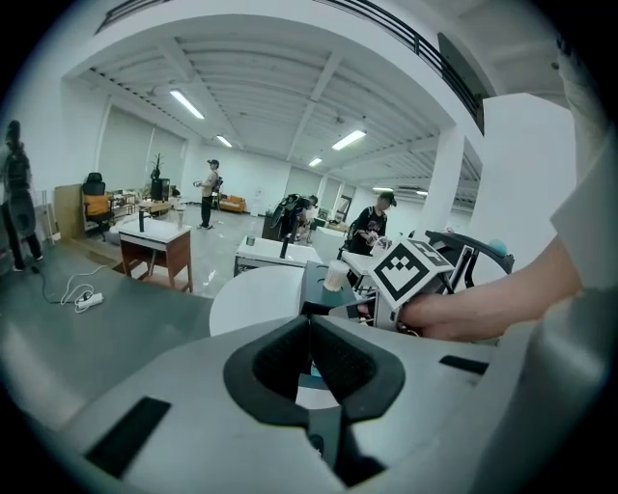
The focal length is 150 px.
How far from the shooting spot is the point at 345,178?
494.0 centimetres

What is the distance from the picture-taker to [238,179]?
16.182ft

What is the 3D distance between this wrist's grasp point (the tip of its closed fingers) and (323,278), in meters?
0.378

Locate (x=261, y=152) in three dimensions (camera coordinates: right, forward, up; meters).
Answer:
(-1.753, 4.711, 3.395)

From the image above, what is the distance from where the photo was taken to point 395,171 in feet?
13.665

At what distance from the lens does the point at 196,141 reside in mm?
4034

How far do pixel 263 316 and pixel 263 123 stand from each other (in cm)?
465.3

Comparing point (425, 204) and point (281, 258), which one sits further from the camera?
point (425, 204)

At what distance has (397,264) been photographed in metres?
0.165

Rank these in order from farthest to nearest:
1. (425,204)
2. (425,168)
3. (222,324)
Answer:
(425,168) > (425,204) > (222,324)

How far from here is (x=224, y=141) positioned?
4.022m

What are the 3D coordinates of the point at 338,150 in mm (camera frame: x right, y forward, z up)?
(942, 4145, 3009)

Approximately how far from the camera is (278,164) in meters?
4.907

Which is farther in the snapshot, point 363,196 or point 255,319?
point 363,196

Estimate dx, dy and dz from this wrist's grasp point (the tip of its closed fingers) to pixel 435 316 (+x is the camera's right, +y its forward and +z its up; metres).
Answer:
(0.145, 0.022, -0.034)

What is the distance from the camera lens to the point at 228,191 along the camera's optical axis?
5022 mm

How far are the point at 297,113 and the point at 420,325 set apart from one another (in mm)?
3777

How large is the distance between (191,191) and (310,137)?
486.7 centimetres

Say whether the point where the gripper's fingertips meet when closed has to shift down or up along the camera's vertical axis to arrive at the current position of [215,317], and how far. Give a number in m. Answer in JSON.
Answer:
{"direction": "down", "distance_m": 0.119}

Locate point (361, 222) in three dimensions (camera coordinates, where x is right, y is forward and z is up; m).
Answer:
(0.710, 1.891, 0.305)

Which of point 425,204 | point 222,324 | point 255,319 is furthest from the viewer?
point 425,204

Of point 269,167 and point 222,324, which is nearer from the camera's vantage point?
point 222,324

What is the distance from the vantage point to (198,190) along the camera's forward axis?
4821 millimetres

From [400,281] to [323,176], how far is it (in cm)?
555.6

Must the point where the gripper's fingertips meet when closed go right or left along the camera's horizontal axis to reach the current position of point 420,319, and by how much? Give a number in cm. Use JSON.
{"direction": "right", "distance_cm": 12.7}

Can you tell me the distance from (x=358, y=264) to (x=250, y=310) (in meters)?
1.309

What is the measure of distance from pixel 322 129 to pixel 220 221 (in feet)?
13.040
